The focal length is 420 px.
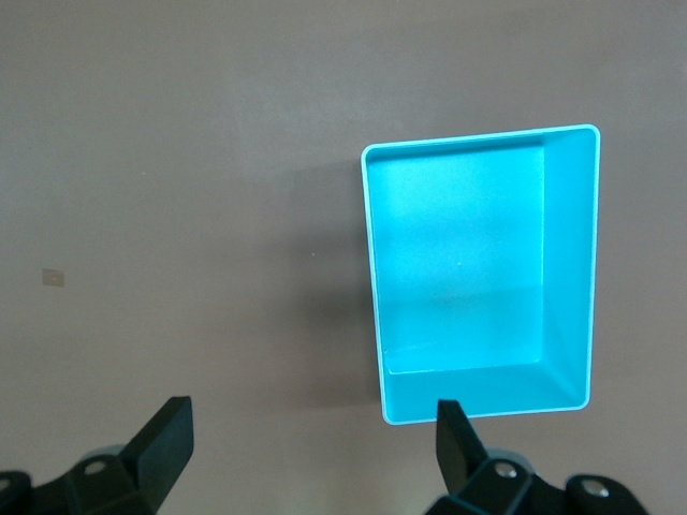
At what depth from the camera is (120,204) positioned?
21.04 inches

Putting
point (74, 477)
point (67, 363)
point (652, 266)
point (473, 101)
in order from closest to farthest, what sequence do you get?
1. point (74, 477)
2. point (473, 101)
3. point (652, 266)
4. point (67, 363)

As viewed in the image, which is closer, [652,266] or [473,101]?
[473,101]

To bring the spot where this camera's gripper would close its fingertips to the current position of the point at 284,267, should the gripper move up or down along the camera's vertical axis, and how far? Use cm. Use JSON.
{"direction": "up", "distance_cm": 4.9}

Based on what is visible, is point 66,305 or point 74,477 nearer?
point 74,477

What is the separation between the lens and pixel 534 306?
554 millimetres

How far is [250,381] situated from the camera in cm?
58.6

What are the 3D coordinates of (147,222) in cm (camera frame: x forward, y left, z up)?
(53.9, 25.9, 4.8)

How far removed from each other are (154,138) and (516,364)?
1.853 feet

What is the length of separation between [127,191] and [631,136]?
2.095 ft

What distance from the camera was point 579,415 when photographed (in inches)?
23.26

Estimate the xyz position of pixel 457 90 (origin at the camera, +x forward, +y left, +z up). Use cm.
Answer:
(50.1, -13.5, 20.4)

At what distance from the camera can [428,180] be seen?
52.2 cm

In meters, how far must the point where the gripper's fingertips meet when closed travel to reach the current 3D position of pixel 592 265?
0.393

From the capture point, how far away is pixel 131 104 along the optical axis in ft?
1.667

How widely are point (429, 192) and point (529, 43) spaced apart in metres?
0.209

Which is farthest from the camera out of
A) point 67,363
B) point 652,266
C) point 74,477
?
point 67,363

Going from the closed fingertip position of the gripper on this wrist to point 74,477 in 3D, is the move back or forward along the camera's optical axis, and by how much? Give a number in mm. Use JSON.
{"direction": "back", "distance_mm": 61}

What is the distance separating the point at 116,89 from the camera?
505mm

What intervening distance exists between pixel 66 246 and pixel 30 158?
4.63 inches

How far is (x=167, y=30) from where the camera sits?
1.607 ft

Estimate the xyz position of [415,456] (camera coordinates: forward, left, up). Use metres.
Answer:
(0.608, -0.103, -0.291)

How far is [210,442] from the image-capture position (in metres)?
0.608

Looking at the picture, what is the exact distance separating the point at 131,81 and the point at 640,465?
0.875 meters

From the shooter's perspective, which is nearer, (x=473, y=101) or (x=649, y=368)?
(x=473, y=101)

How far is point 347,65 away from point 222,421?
1.677 ft

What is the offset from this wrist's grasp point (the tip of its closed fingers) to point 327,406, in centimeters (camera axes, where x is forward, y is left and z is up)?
(42.9, 1.5, -15.0)
